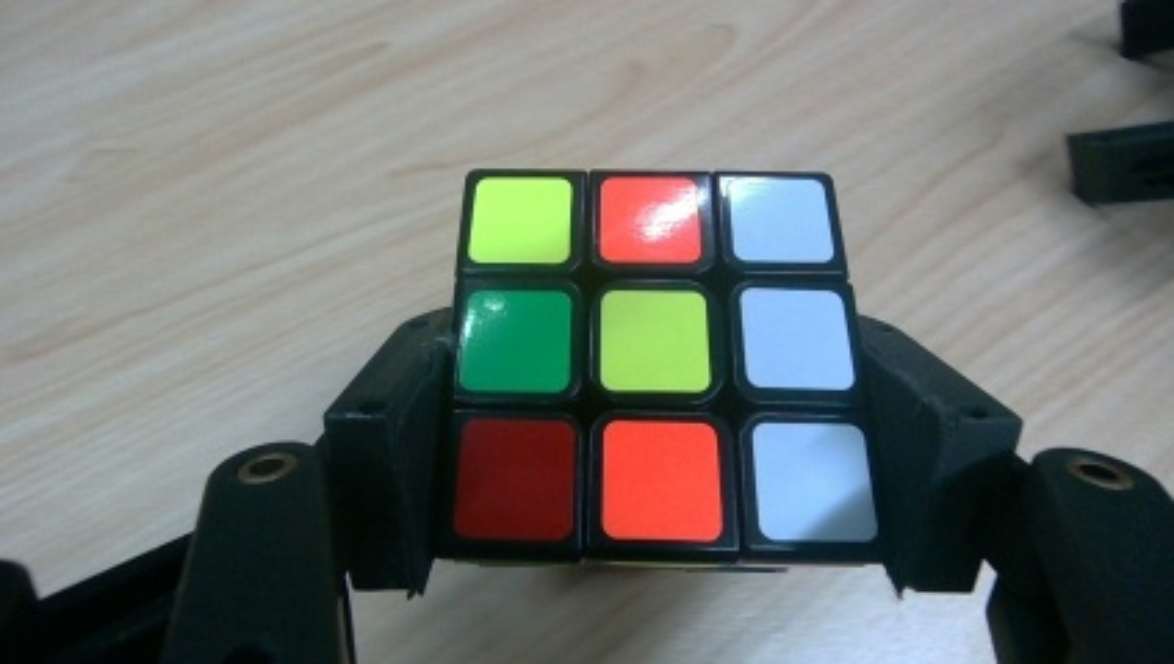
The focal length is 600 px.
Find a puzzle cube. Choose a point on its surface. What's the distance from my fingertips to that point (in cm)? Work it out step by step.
Where the fingertips would meet: pixel (638, 372), depth ≈ 11.4 cm
Puzzle cube: pixel (663, 366), depth ≈ 8.8 cm
Ahead = object depth - fingertip depth = 8.8 - 11.4 = -2.6 cm
Right of the fingertips ≈ 0.1 cm
Down from the fingertips ≈ -0.3 cm
Total distance = sqrt(ahead^2 + right^2 + down^2) = sqrt((-2.6)^2 + 0.1^2 + (-0.3)^2) = 2.6 cm
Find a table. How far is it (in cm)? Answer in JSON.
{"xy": [209, 208], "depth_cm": 18.9}
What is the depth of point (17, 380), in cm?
16.3
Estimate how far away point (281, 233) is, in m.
0.185
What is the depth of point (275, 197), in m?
0.191
